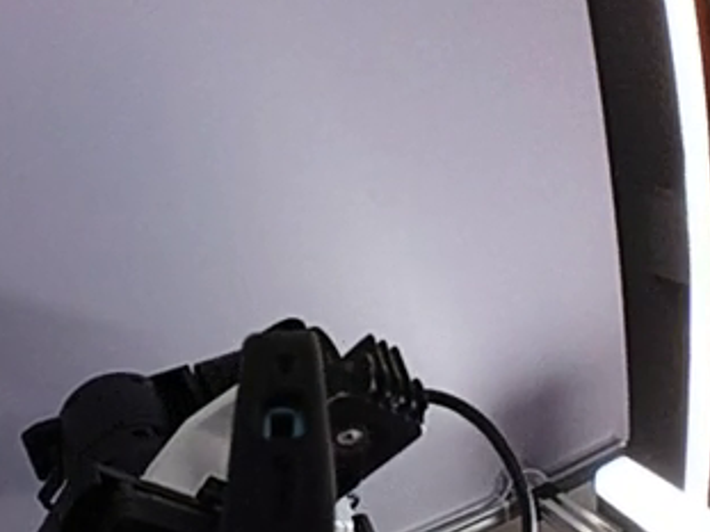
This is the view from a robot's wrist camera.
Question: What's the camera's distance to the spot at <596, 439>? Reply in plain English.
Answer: The distance from the camera to the spot at <596, 439> is 1.009 meters.

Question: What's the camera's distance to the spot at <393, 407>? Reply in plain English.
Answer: The distance from the camera to the spot at <393, 407> is 0.214 meters.

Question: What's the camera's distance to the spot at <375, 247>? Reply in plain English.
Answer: The distance from the camera to the spot at <375, 247> is 0.802 meters.

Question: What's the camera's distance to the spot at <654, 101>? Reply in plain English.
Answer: The distance from the camera to the spot at <654, 101> is 2.658 meters.

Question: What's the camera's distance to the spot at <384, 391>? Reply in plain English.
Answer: The distance from the camera to the spot at <384, 391> is 0.212 meters.

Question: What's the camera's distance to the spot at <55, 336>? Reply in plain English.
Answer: The distance from the camera to the spot at <55, 336> is 0.683 meters.

